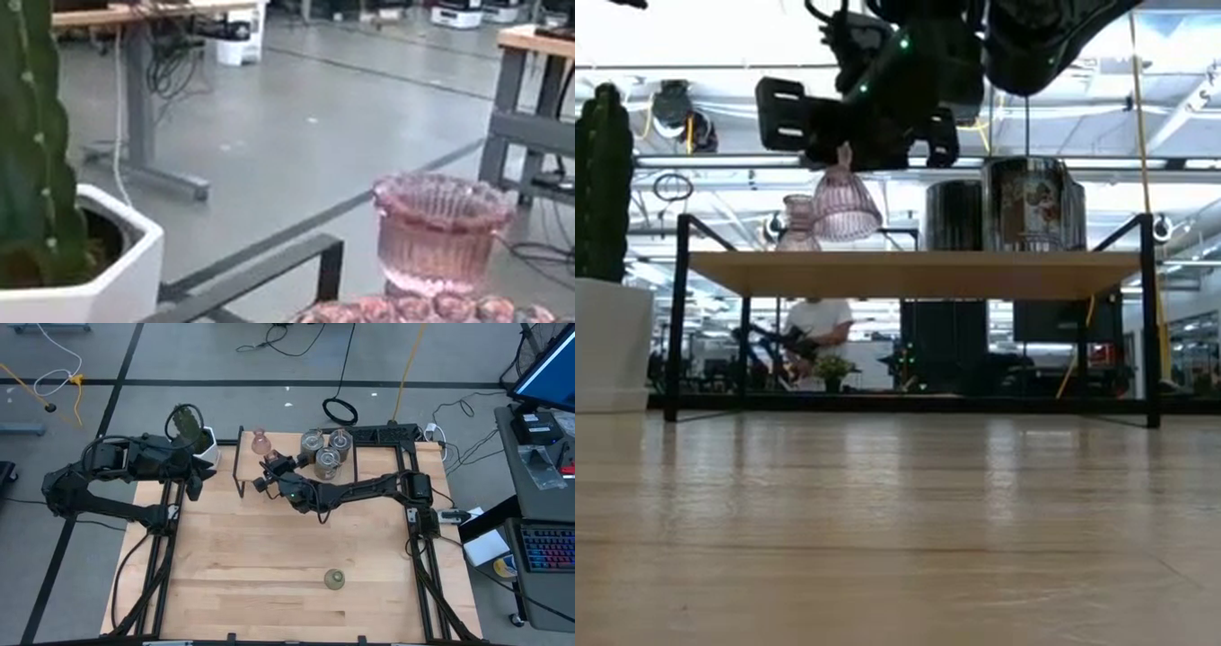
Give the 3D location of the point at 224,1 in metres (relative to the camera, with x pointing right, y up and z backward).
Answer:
(-0.246, 0.650, -3.077)

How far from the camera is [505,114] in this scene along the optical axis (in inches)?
101.90

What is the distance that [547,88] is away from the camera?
2748 mm

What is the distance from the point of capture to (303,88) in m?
4.893

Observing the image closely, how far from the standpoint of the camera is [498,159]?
8.635 feet

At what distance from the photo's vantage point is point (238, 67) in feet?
17.477

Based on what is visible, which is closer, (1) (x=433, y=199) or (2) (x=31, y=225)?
(1) (x=433, y=199)

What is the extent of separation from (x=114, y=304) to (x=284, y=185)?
2.865 metres

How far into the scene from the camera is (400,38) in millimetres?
6100

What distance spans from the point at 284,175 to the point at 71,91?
1518mm

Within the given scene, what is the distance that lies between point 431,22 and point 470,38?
0.502 meters

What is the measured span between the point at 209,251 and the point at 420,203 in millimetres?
2413

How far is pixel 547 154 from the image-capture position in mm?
2820

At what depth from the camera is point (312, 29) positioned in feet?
20.485

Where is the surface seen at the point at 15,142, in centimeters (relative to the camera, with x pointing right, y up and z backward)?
(-12.1, 0.8, -33.6)

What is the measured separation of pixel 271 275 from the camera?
10.70 inches

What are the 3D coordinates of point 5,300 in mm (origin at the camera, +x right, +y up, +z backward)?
(-124, -62, -322)

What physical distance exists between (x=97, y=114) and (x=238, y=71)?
5.405 feet

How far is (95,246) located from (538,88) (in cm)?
264.2
